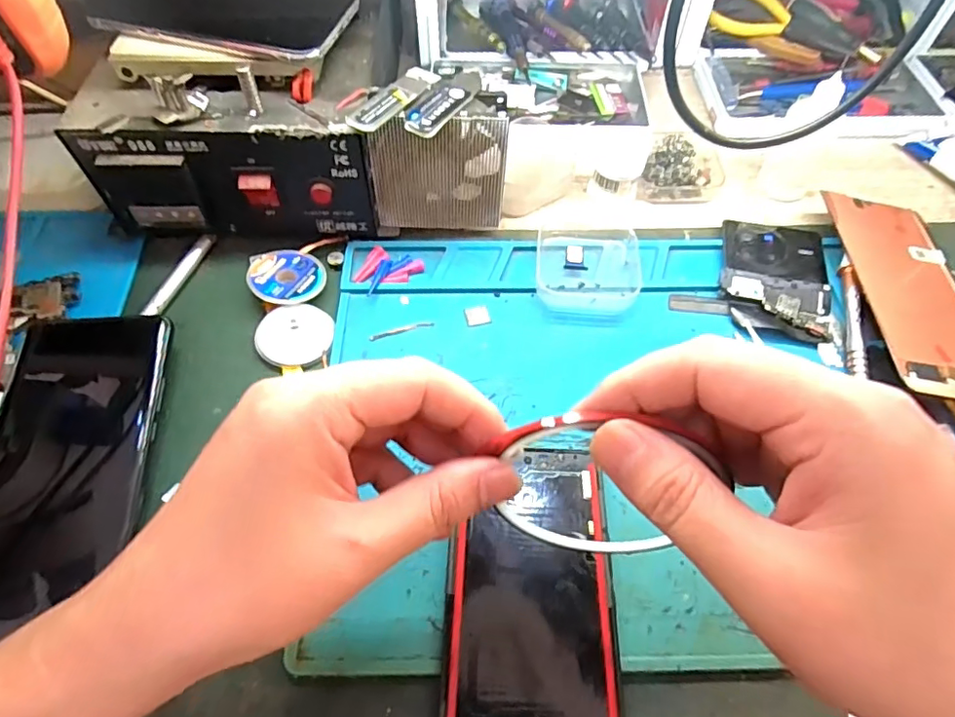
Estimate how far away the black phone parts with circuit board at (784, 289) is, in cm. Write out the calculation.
Opposite edges: (789, 227), (789, 337)
Actual span ≈ 6.9 cm
Apparent span = 337 - 227 = 110 px
Focal length ≈ 550 px
Distance = focal length × actual span / apparent span = 550 × 6.9 / 110 = 34.5 cm
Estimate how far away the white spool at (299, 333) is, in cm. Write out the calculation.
Opposite edges: (253, 337), (333, 337)
Actual span ≈ 4.6 cm
Apparent span = 333 - 253 = 80 px
Distance = focal length × actual span / apparent span = 550 × 4.6 / 80 = 31.6 cm
